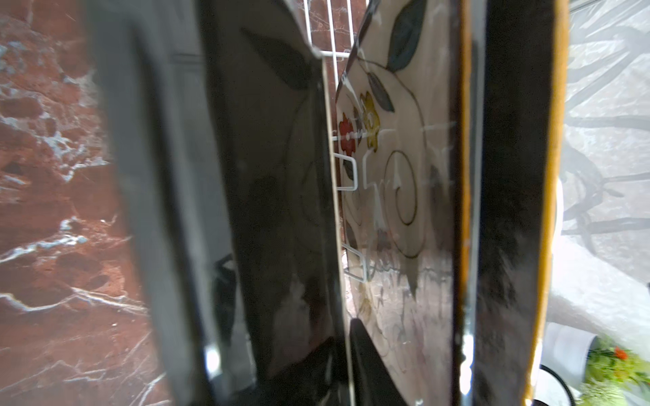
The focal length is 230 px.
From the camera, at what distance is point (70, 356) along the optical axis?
18.5 centimetres

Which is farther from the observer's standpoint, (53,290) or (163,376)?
(163,376)

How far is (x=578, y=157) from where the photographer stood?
542 mm

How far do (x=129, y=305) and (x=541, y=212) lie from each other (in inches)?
11.27

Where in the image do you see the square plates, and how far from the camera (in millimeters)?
(405, 196), 96 millimeters

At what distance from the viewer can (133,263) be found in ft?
0.65

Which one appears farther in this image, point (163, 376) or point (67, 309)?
point (163, 376)

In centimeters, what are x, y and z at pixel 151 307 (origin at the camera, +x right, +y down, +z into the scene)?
(-15.7, 8.9, 20.7)

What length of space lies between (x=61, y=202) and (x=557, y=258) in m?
0.93

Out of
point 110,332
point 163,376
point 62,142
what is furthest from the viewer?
point 163,376

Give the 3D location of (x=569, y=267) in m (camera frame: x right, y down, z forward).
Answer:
(0.629, 0.156, 0.584)

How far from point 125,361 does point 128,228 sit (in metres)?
0.11

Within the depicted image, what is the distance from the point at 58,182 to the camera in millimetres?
171

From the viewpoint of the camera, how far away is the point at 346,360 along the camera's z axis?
3.07 inches

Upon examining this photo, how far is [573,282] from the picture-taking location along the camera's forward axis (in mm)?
581

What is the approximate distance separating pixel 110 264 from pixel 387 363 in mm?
229

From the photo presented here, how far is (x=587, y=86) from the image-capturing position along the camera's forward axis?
0.51m

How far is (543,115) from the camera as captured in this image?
0.07m
